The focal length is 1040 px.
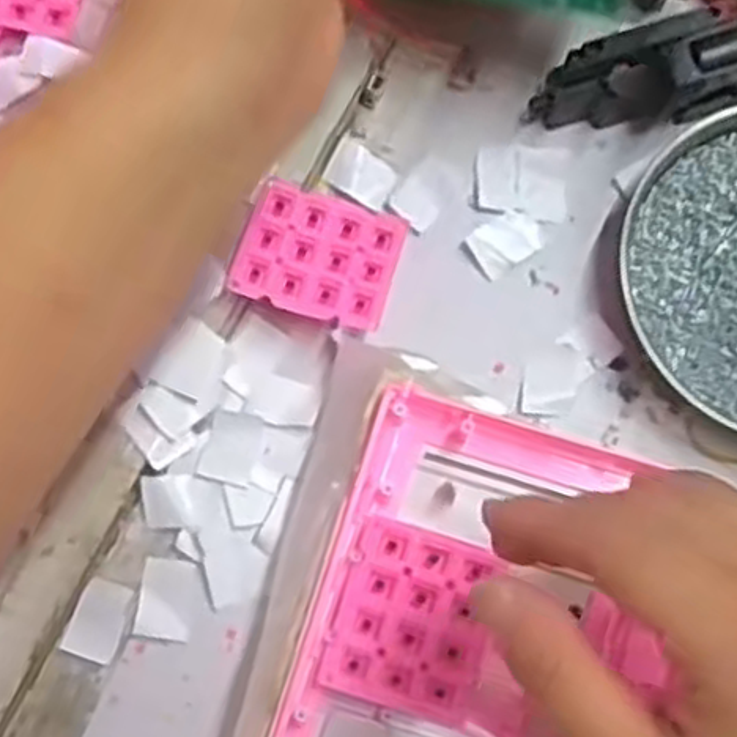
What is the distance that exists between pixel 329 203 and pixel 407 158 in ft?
0.141

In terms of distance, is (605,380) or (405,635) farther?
(605,380)

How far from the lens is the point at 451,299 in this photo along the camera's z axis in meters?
0.420

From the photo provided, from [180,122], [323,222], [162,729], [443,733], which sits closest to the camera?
[180,122]

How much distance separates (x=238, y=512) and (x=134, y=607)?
0.172 ft

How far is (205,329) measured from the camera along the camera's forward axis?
1.327ft

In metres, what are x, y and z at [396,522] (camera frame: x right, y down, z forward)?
(0.009, 0.053, 0.356)

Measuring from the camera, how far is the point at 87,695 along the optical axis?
37.8 cm

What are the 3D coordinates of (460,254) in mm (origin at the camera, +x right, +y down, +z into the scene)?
(37, -46, 425)

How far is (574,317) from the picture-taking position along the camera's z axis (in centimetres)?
41.8

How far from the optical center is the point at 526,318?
41.8 centimetres

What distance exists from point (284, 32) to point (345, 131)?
0.178 m

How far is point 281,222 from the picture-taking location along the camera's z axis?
0.409 m

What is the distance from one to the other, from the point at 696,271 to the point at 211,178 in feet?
0.746

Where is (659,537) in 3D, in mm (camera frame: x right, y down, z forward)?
(70, 41, 249)

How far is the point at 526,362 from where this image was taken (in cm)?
41.3

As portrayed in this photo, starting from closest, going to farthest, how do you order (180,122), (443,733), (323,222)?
(180,122) < (443,733) < (323,222)

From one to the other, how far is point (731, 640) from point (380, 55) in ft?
0.980

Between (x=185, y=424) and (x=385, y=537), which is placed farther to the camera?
(x=185, y=424)

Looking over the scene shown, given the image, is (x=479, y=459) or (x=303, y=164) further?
(x=303, y=164)

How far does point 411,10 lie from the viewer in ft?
1.478

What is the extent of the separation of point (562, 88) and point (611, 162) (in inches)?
1.43

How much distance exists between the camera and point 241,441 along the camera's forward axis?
40.1 centimetres
